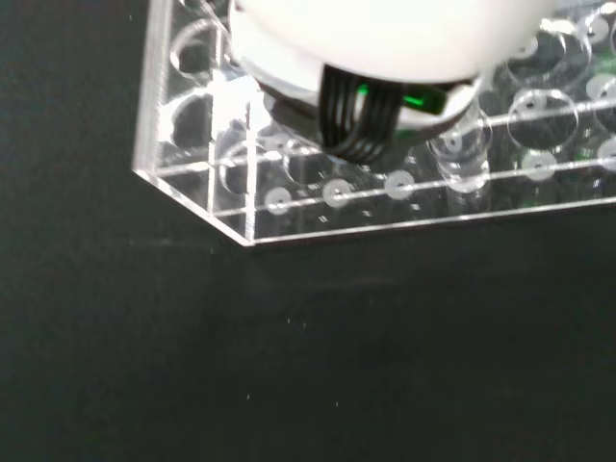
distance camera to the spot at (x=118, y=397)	9 inches
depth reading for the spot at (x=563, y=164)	8 inches
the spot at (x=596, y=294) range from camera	7 inches
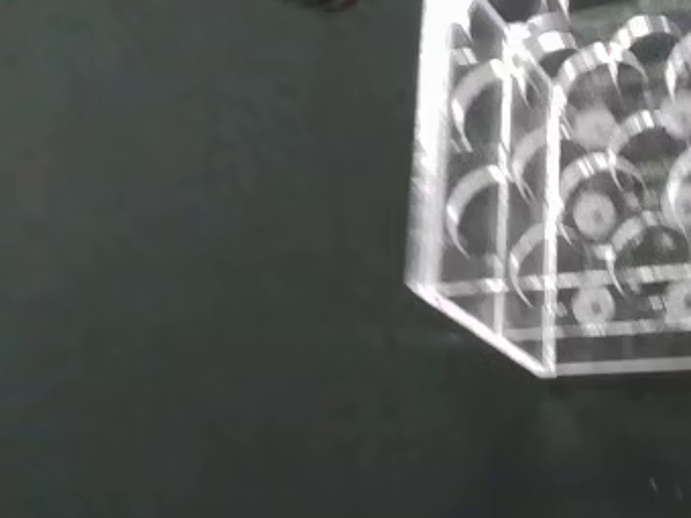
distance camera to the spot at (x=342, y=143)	15 inches
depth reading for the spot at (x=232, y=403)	14 inches
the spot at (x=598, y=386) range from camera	12 inches
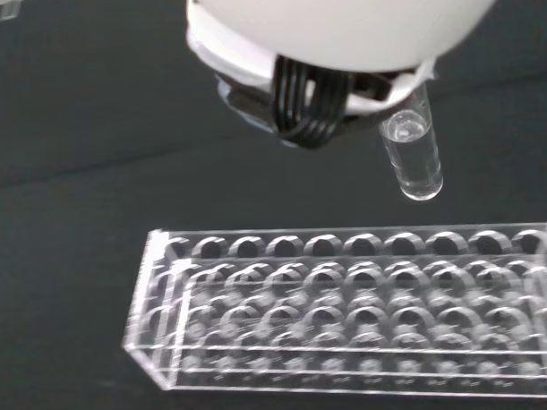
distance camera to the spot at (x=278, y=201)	18 inches
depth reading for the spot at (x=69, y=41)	25 inches
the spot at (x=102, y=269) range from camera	17 inches
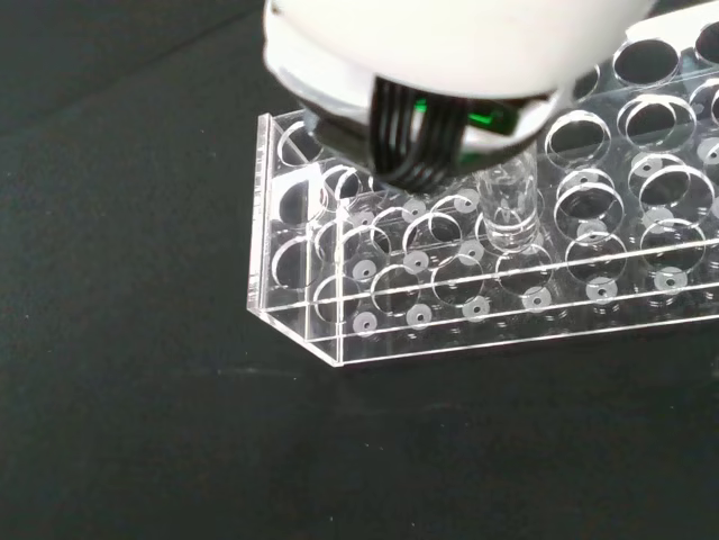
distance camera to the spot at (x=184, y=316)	13 inches
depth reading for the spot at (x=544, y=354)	11 inches
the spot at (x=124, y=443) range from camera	13 inches
